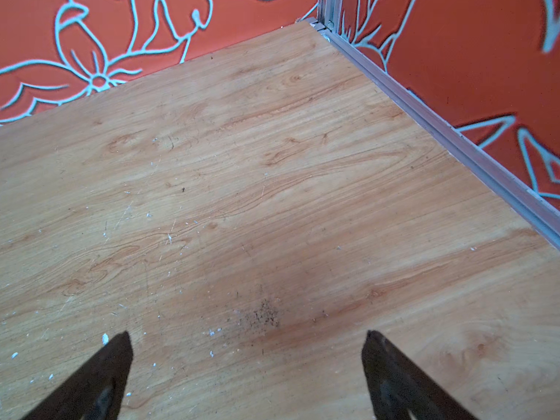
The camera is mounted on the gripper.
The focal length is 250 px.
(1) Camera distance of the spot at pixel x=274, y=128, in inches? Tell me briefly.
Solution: Approximately 12.7 in.
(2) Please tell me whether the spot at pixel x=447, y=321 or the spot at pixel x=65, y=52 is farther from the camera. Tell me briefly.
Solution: The spot at pixel x=65, y=52 is deeper.
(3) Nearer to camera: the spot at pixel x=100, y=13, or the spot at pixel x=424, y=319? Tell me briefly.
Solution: Should be the spot at pixel x=424, y=319.
